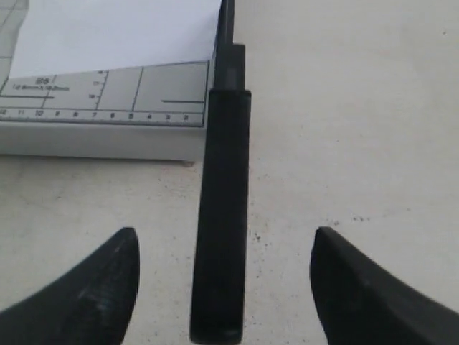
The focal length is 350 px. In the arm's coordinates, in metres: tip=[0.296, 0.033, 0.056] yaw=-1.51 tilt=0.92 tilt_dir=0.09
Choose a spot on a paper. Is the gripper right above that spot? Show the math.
Paper: pixel (67, 36)
Spot straight below the gripper: (226, 254)
Error right in the image ~ -0.106 m
Error up in the image ~ 0.154 m
Image right, in the arm's axes = (cos(yaw), sin(yaw)) = (cos(-1.51), sin(-1.51)) = (0.061, -0.998)
Image up, in the arm's axes = (-sin(yaw), cos(yaw)) = (0.998, 0.061)
Move = error right * image right + error up * image up = -0.106 * (0.061, -0.998) + 0.154 * (0.998, 0.061) = (0.147, 0.115) m
Goal = tip + move = (0.296, 0.033) + (0.147, 0.115) = (0.443, 0.148) m
Length of the move = sqrt(0.147**2 + 0.115**2) = 0.187 m
Lined up (within 0.02 m)? 0.187 >= 0.02, so no
